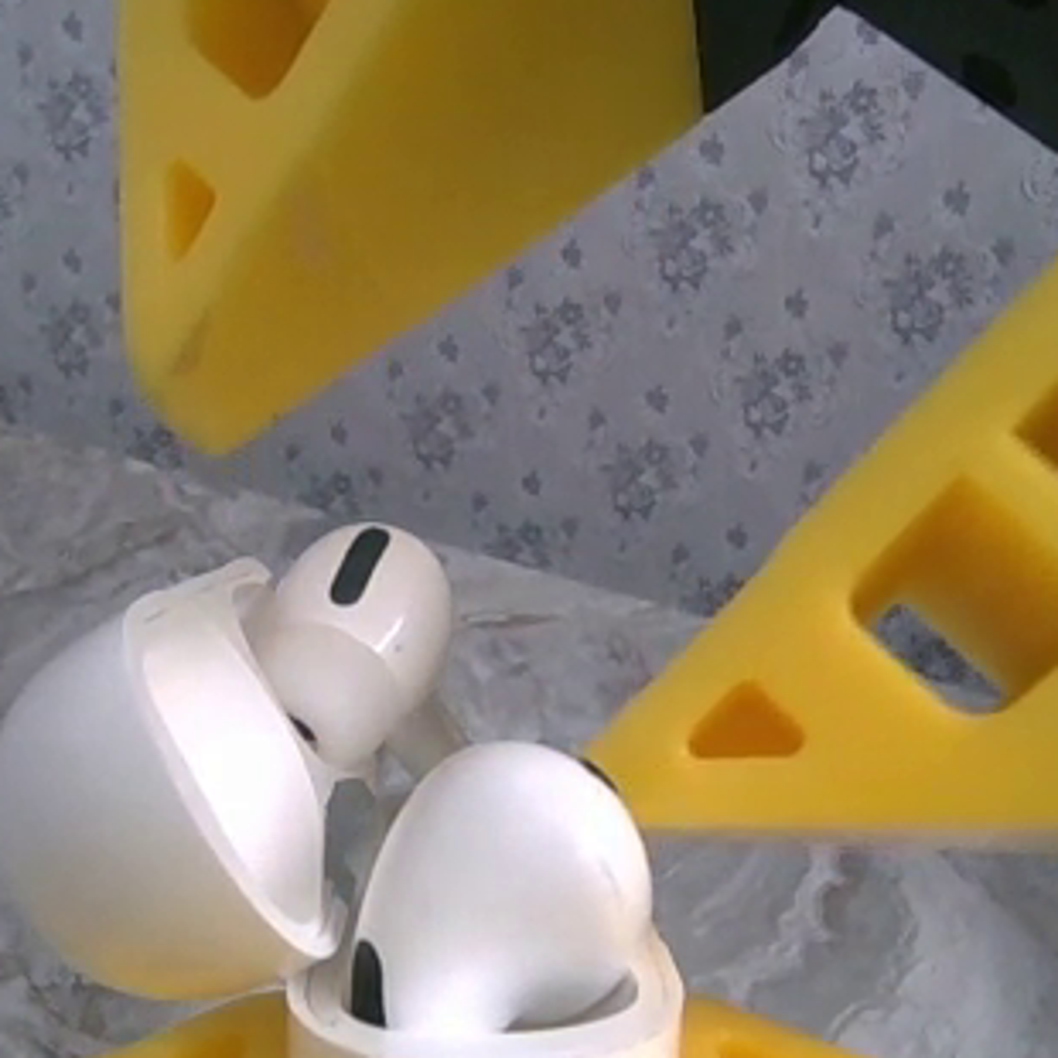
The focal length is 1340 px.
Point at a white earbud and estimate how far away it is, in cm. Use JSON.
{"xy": [503, 916], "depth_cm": 7.1}
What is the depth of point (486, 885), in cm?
7.1
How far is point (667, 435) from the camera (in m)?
0.71
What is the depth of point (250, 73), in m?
0.10
